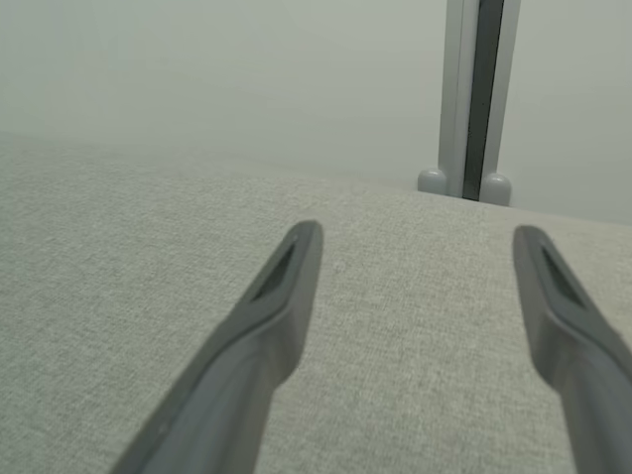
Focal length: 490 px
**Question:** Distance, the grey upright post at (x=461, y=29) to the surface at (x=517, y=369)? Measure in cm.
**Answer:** Around 45.9 centimeters.

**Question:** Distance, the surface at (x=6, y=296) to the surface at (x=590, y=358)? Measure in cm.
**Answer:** Around 25.2 centimeters.

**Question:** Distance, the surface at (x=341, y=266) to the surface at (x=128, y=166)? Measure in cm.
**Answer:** Around 22.0 centimeters.

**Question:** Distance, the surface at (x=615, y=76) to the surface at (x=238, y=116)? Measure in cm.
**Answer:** Around 49.4 centimeters.

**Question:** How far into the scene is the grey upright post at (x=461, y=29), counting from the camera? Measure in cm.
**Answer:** 52.4 centimeters, roughly.

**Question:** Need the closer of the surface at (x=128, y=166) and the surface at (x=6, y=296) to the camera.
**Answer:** The closer one is the surface at (x=6, y=296).

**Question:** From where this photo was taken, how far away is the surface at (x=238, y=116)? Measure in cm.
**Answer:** The depth is 71.1 centimeters.

